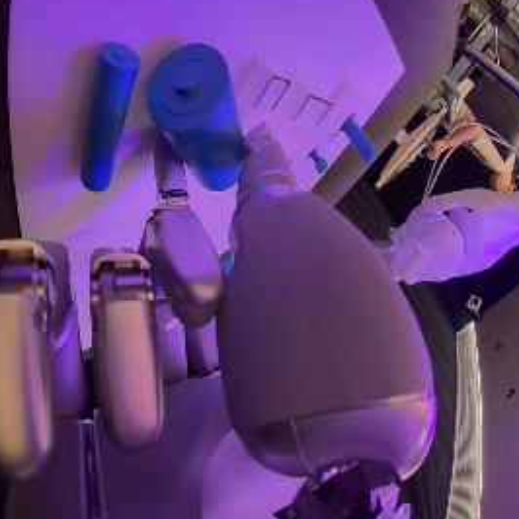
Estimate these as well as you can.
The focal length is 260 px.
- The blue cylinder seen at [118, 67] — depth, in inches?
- I'd say 2.9 inches.
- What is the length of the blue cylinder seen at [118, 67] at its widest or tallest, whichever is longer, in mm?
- close to 48 millimeters
